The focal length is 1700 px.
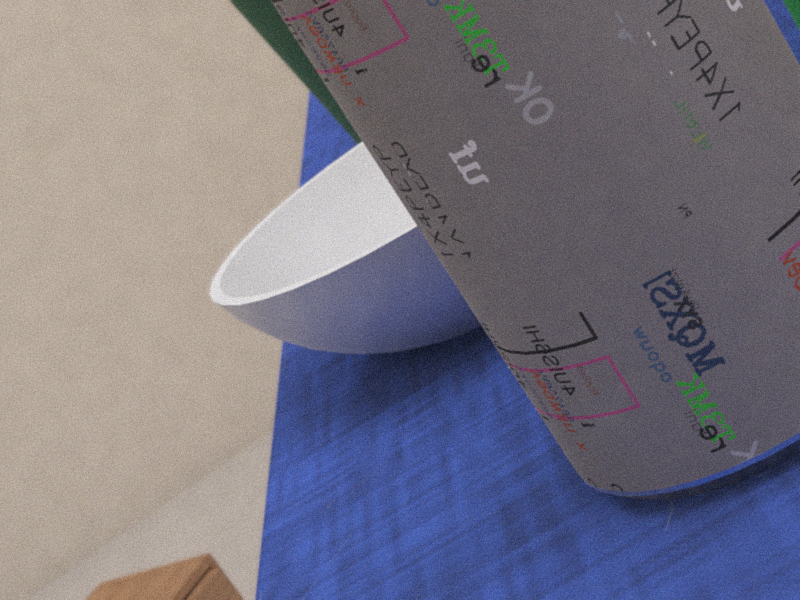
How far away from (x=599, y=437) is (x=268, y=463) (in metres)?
2.997

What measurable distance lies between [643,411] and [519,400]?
0.089 metres

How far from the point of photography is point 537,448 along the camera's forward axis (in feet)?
1.060

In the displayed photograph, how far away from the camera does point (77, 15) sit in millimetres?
3183

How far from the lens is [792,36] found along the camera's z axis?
466 mm

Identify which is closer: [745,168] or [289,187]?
[745,168]

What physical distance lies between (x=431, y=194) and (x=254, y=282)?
0.610 ft

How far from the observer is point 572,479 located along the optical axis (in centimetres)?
30.2

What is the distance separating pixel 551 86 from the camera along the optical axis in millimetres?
242

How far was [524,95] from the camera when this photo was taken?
243 millimetres

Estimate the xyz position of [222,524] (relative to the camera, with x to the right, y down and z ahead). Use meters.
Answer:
(-0.324, 0.409, 3.089)

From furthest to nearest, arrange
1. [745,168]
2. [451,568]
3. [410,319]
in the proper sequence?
[410,319]
[451,568]
[745,168]

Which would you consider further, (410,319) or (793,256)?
(410,319)

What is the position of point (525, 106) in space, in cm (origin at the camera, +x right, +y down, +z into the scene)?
(1.8, -2.8, 24.3)

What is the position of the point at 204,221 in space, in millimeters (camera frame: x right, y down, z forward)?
(-381, -153, 3302)

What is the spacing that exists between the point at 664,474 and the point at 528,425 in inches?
2.79

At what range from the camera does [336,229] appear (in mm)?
466

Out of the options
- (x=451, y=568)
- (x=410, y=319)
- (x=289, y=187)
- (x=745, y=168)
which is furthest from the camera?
(x=289, y=187)

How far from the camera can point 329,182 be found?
0.471m

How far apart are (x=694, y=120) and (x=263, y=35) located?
0.341 metres

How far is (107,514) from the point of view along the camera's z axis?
3.366m

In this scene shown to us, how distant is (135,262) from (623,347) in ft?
10.111
